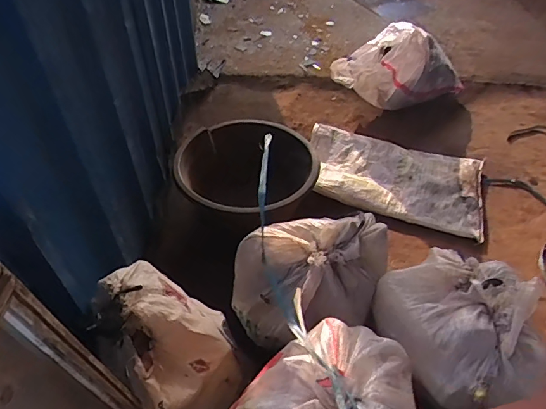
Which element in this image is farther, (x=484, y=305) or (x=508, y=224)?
(x=508, y=224)

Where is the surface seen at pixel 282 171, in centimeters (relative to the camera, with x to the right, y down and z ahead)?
(3.1, -10.9, 144.3)

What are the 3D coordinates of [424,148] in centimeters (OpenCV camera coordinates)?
(66.6, -24.7, 189.8)

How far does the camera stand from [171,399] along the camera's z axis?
0.812m

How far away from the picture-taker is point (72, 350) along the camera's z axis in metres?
0.584

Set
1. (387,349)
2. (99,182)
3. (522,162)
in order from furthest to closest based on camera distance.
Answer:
(522,162), (99,182), (387,349)

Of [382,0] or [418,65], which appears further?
[382,0]

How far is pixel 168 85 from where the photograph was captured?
167.0cm

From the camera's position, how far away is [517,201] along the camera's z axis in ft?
5.438

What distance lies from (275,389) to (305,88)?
1591 mm

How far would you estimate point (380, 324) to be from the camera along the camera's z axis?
34.08 inches

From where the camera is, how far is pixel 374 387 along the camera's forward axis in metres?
0.660

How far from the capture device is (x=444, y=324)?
783 mm

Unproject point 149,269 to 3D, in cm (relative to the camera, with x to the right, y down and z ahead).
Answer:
(-27.6, 14.6, 96.6)

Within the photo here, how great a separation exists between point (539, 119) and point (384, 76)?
0.770 meters

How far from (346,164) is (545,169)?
80.9 centimetres

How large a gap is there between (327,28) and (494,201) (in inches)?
49.84

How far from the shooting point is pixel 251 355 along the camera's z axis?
4.027ft

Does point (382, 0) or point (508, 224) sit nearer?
point (508, 224)

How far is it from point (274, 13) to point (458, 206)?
59.88 inches

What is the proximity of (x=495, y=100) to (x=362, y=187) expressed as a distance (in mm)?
861

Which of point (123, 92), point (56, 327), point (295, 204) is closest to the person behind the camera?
point (56, 327)

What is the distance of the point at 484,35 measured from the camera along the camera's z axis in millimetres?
2173
